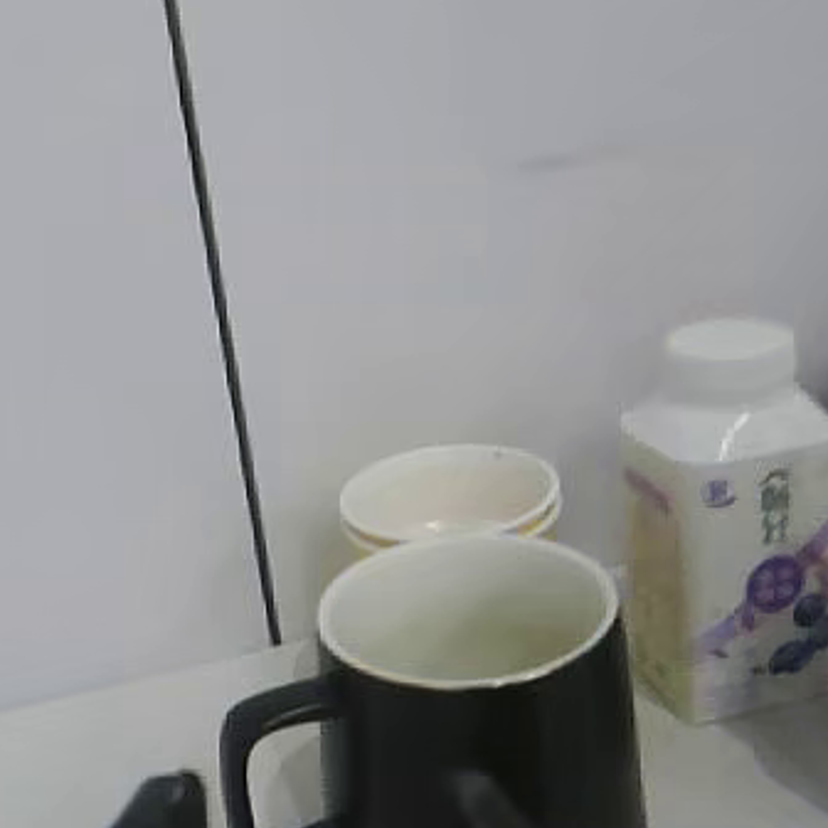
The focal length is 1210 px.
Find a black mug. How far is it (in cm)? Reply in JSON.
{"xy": [469, 651], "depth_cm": 35.5}
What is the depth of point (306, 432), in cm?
45.2
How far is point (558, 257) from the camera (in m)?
0.451
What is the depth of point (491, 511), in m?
0.399
